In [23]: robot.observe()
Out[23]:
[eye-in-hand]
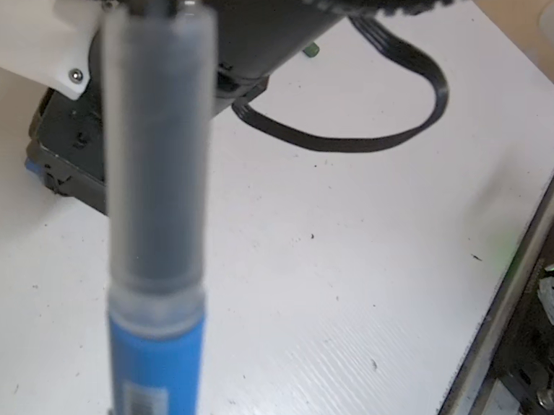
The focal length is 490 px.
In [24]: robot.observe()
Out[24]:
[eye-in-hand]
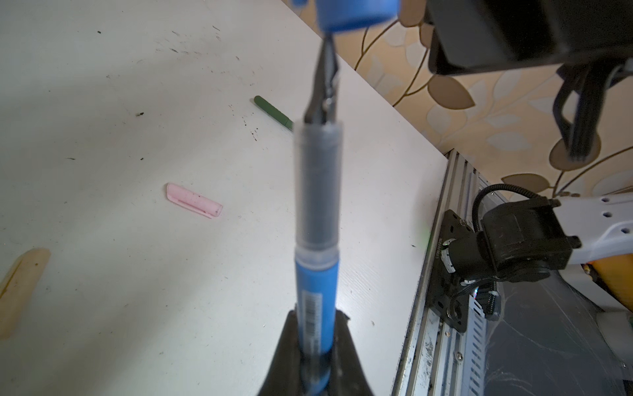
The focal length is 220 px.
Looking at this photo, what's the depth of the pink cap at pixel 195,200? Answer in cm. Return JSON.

{"estimate_cm": 24.2}

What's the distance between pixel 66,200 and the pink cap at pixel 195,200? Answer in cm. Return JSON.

{"estimate_cm": 10.3}

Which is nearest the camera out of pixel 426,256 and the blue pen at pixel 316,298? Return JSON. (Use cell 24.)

{"estimate": "blue pen at pixel 316,298"}

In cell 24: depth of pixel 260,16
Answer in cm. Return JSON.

{"estimate_cm": 45.2}

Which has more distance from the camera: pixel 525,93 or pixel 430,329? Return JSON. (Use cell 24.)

{"estimate": "pixel 525,93"}

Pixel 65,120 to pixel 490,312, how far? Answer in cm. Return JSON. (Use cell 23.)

{"estimate_cm": 36.0}

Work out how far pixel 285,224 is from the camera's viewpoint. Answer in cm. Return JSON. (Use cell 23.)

{"estimate_cm": 35.1}

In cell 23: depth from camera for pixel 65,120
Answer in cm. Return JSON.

{"estimate_cm": 17.8}

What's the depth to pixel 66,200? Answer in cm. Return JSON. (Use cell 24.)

{"estimate_cm": 20.0}

